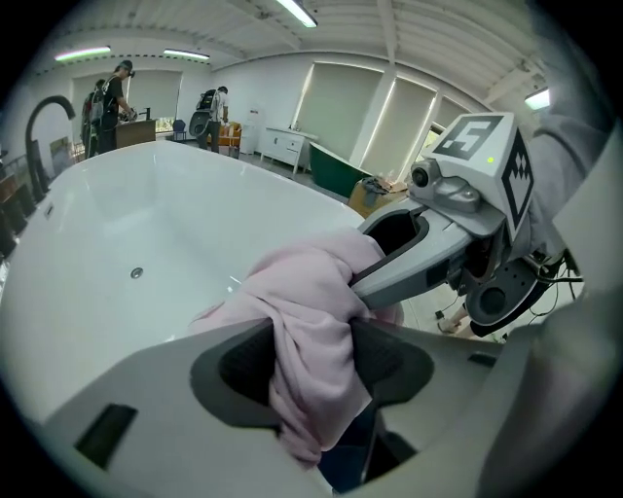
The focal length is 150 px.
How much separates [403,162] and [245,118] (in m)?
4.059

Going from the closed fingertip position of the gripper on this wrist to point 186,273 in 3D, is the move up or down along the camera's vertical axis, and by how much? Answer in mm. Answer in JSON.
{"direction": "down", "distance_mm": 55}

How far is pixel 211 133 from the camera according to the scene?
177.5cm

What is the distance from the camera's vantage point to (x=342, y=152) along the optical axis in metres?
2.734

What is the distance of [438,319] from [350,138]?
325.8 cm

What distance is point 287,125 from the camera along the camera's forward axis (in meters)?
2.840

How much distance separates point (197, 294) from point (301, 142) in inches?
117.12

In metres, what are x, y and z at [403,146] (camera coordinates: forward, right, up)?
(2.189, 1.735, 1.946)

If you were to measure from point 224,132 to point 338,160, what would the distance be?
9.675 feet

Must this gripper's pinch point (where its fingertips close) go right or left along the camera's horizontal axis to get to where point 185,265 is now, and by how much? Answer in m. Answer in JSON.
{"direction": "left", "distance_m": 0.581}

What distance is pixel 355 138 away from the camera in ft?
8.152

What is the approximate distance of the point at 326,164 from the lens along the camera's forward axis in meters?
2.283

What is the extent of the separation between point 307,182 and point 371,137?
1561 mm

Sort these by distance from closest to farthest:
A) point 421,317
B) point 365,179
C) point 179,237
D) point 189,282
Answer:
point 189,282, point 179,237, point 421,317, point 365,179

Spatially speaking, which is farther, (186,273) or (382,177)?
(382,177)

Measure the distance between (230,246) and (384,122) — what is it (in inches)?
131.30

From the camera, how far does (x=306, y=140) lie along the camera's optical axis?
2477 millimetres

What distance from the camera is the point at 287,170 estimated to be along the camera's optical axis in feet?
9.496

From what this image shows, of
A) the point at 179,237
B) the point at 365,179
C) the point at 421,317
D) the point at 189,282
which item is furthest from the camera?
the point at 365,179

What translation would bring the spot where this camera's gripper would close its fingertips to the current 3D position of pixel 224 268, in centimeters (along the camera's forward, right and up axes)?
(48.8, -39.7, -3.7)

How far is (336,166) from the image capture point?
2241mm

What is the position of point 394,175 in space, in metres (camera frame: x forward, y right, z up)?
(2.531, 1.651, 1.463)

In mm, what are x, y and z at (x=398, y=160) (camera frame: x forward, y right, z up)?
(2364, 1682, 1707)

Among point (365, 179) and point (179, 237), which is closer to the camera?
point (179, 237)

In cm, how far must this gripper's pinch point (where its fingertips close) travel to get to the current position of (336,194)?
271.6

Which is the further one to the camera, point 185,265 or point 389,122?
point 389,122

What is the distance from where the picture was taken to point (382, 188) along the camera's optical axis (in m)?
1.439
